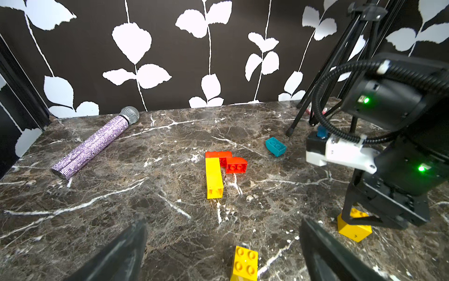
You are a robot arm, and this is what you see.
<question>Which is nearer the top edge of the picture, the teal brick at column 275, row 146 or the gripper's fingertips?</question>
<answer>the teal brick at column 275, row 146</answer>
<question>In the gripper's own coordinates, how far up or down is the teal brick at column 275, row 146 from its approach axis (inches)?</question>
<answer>5.1 inches down</answer>
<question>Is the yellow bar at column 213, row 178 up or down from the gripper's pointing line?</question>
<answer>down</answer>
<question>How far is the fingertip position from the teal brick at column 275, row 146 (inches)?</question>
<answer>approximately 14.4 inches</answer>
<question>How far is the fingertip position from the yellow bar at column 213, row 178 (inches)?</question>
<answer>approximately 8.9 inches</answer>
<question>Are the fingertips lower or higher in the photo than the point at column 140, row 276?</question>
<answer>higher</answer>
